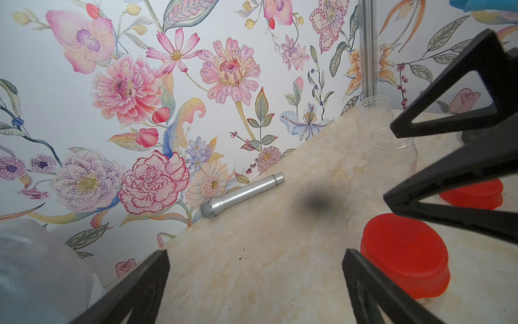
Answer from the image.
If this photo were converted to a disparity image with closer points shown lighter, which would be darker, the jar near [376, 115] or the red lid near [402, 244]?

The jar

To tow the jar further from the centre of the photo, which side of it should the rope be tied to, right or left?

Right

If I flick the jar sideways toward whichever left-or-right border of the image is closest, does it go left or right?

Right

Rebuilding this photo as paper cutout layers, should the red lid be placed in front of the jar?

Yes

